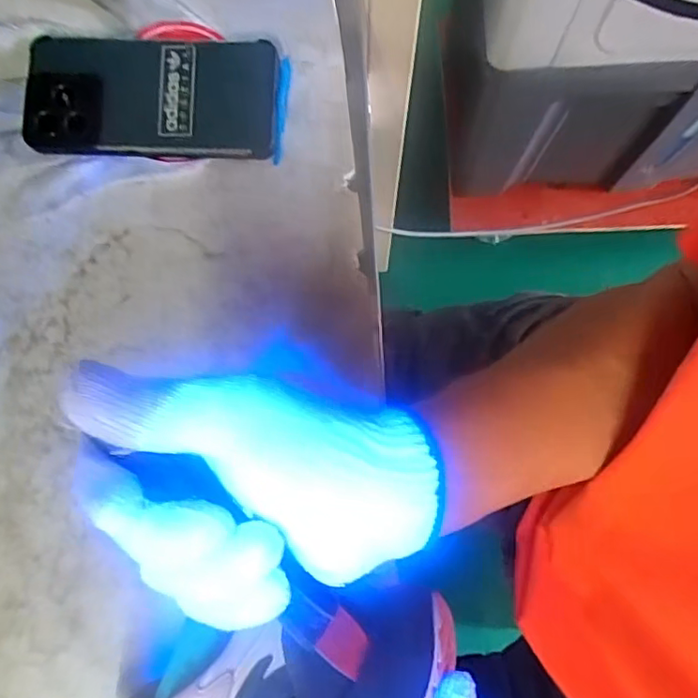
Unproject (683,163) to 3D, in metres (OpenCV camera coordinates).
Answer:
(0.521, -0.289, 0.929)

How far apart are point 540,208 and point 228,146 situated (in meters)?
0.81

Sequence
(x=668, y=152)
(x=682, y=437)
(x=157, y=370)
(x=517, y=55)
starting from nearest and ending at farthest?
(x=682, y=437) → (x=157, y=370) → (x=517, y=55) → (x=668, y=152)

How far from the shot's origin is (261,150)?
1.298ft

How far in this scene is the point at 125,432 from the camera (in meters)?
0.21

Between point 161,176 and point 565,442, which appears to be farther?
point 161,176

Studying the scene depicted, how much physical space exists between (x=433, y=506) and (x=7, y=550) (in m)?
0.27

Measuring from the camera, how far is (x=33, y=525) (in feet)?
1.18

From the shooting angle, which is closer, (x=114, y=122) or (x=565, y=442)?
(x=565, y=442)

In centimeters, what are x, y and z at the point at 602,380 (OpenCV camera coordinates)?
(12.8, 1.6, 30.0)

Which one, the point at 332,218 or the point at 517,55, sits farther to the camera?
the point at 517,55

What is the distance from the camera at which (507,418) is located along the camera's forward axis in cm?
28.4

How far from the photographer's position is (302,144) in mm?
409

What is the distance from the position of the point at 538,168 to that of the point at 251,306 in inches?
31.22

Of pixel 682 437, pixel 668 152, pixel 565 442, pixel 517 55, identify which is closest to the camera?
pixel 682 437

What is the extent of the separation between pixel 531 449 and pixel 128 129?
31.9 centimetres

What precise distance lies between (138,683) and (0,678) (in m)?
0.08

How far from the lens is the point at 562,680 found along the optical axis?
440 millimetres

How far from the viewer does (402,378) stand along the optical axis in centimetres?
52.0

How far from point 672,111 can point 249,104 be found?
67.1 cm

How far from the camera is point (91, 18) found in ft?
1.33

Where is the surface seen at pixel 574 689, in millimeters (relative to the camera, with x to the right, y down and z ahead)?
(162, 245, 429)

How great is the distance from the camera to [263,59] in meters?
0.40
